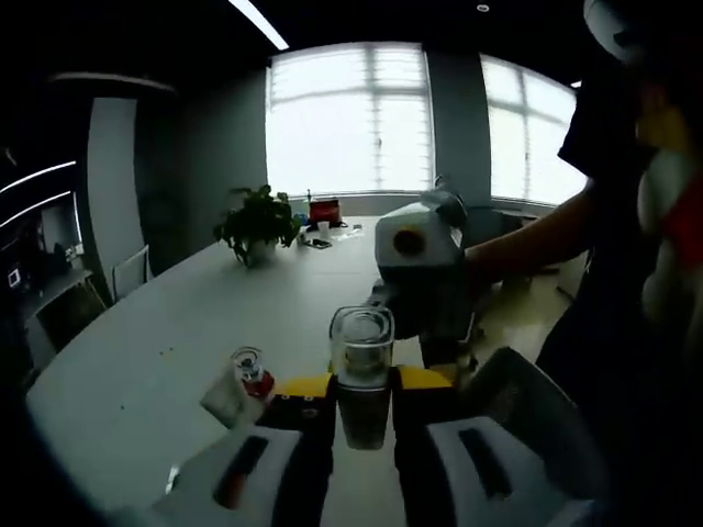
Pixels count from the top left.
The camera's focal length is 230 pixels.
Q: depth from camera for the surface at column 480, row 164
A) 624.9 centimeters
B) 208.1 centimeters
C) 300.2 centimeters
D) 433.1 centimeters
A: B
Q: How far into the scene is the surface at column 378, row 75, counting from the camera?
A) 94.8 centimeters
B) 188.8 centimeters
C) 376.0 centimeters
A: B
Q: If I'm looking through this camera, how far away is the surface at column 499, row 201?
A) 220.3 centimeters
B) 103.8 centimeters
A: A
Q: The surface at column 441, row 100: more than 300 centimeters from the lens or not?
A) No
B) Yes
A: A
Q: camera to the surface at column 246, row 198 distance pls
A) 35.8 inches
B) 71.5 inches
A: A
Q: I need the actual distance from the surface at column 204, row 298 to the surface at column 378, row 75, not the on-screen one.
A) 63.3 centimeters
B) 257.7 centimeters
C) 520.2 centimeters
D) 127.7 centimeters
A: B
